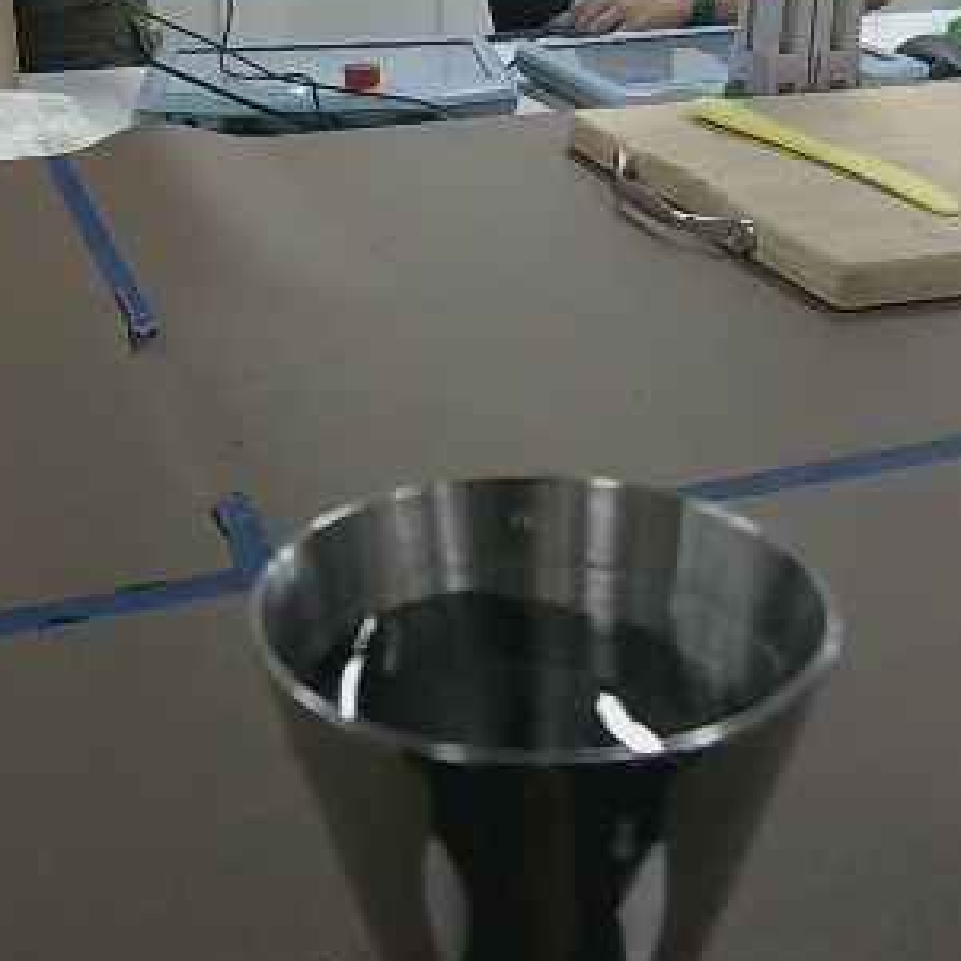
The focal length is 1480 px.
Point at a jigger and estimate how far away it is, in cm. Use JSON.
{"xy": [544, 681], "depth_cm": 17.8}
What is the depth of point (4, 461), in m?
0.412
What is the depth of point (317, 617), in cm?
16.9
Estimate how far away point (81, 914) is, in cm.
25.3
